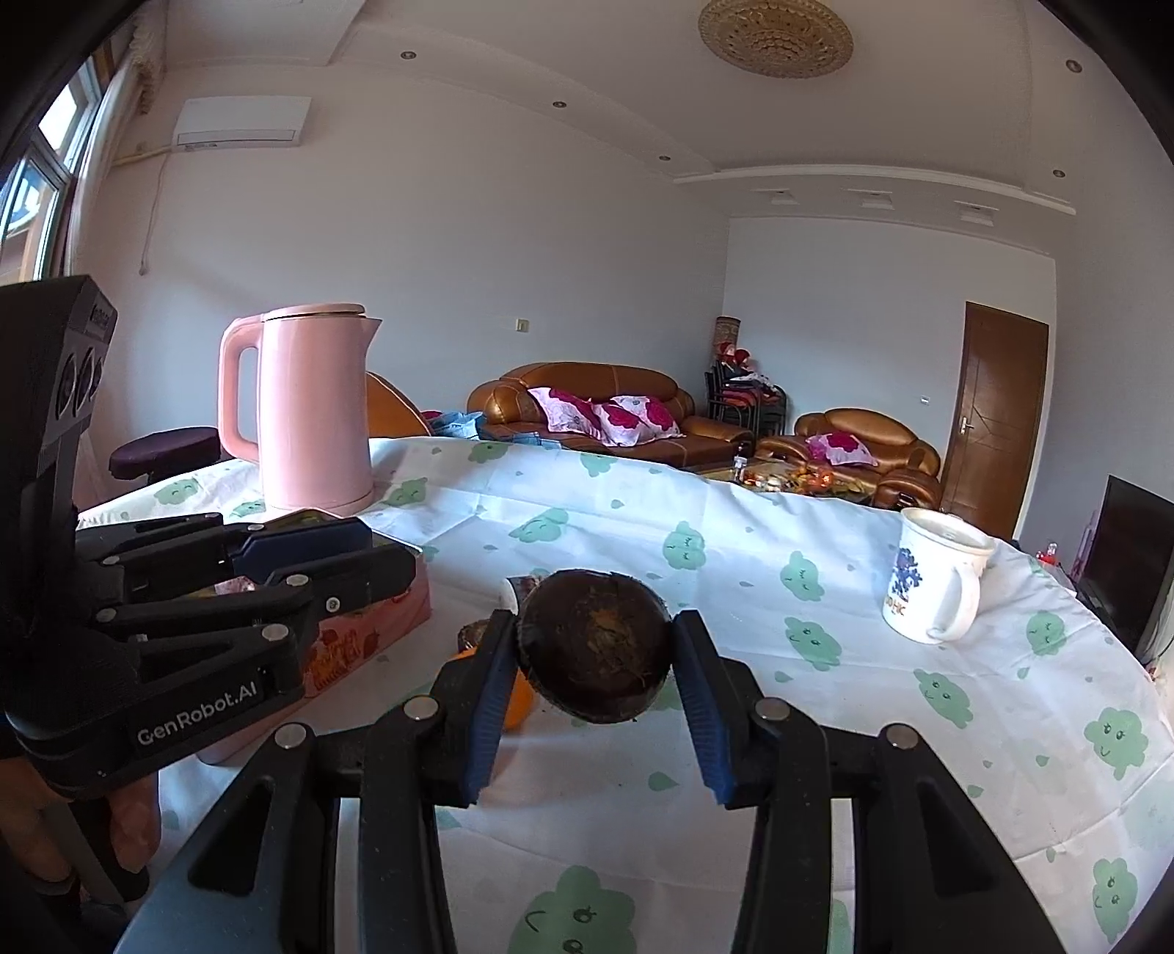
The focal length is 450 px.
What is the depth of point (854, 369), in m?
3.57
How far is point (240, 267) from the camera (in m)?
1.56
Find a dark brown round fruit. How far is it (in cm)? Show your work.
Position in the image: (593, 634)
Edges: (518, 646), (671, 646)
Span in pixels = 671 - 518 = 153 px
Actual span: about 3.8 cm
Depth = focal length * actual span / span in pixels = 450 * 3.8 / 153 = 11.2 cm
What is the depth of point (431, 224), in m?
2.24
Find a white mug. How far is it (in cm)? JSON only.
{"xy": [931, 597], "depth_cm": 28.6}
